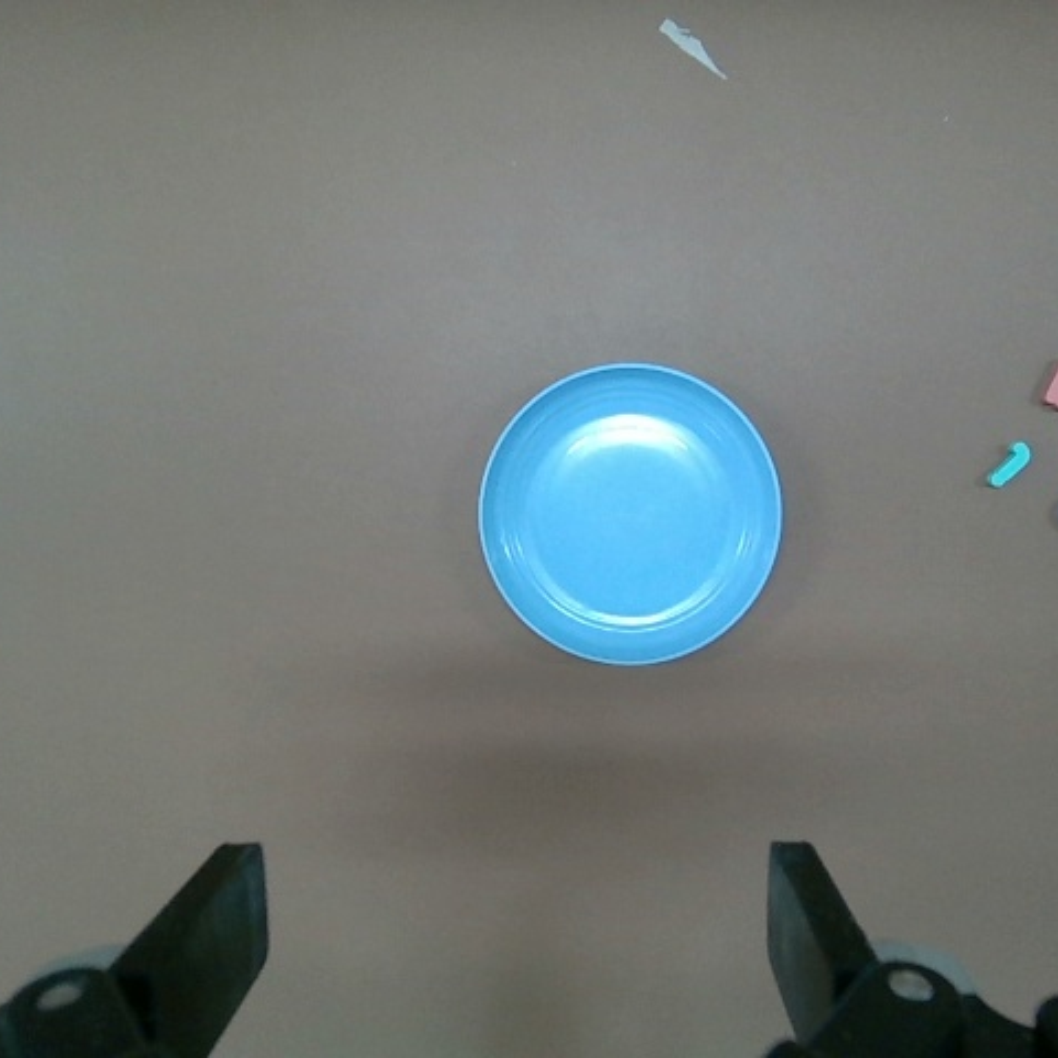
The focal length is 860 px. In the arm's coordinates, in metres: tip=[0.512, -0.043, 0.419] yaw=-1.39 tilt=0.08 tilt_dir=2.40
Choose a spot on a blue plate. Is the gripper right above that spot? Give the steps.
Blue plate: pixel (633, 497)
Going straight down, the gripper lands at: (597, 547)
Offset right in the picture ≈ 0.025 m
Offset up in the picture ≈ 0.034 m
Picture right, in the arm's axes = (cos(yaw), sin(yaw)) = (cos(-1.39), sin(-1.39)) = (0.180, -0.984)
Picture up, in the arm's axes = (-sin(yaw), cos(yaw)) = (0.984, 0.180)
Move = offset right * picture right + offset up * picture up = 0.025 * (0.180, -0.984) + 0.034 * (0.984, 0.180) = (0.038, -0.018) m
New position = tip + move = (0.512, -0.043) + (0.038, -0.018) = (0.550, -0.061) m
Distance to move = sqrt(0.038^2 + (-0.018)^2) = 0.042 m
Lined up (within 0.02 m)? 0.042 >= 0.02, so no
